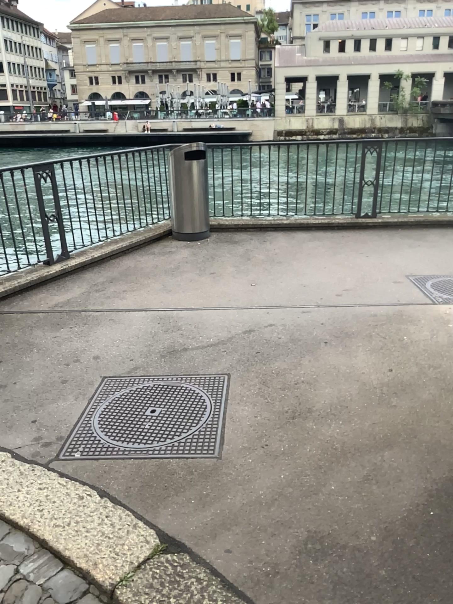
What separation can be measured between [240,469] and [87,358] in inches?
63.2

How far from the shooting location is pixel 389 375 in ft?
10.1

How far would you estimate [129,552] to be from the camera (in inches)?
76.1

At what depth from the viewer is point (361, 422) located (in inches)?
103

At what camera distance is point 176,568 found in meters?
1.85

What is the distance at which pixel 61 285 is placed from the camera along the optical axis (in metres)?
4.90

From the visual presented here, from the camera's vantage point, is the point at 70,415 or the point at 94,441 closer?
the point at 94,441

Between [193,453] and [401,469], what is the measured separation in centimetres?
98

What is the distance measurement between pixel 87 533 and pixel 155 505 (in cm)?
30

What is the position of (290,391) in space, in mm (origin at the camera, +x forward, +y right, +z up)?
(2965, 384, -571)

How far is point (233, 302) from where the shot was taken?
4.36 meters

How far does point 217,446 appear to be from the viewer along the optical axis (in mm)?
2533

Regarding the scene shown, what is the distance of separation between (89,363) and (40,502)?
132 cm

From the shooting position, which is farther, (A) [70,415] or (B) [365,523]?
(A) [70,415]

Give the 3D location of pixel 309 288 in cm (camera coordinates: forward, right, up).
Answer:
(460, 77, 7)

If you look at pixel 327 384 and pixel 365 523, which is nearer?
pixel 365 523

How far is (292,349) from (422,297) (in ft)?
4.74

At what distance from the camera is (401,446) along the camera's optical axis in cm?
241

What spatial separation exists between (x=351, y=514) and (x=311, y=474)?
29 cm

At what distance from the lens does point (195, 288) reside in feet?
15.6

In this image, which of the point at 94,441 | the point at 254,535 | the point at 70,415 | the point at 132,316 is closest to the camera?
the point at 254,535

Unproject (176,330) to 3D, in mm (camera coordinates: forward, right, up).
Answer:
(3865, -375, -270)

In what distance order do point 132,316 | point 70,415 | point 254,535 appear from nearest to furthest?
point 254,535 → point 70,415 → point 132,316
